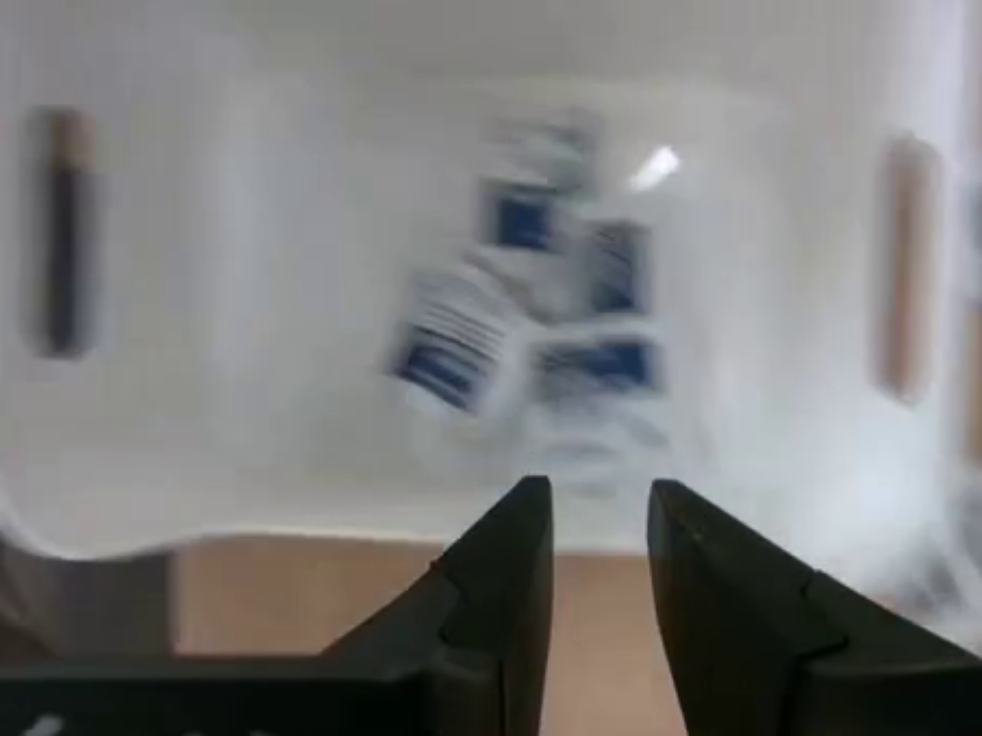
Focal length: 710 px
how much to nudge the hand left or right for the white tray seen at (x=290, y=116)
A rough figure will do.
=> 87 mm left
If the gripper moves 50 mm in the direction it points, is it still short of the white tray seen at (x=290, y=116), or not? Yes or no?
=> yes
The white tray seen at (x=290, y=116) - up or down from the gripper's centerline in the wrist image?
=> up
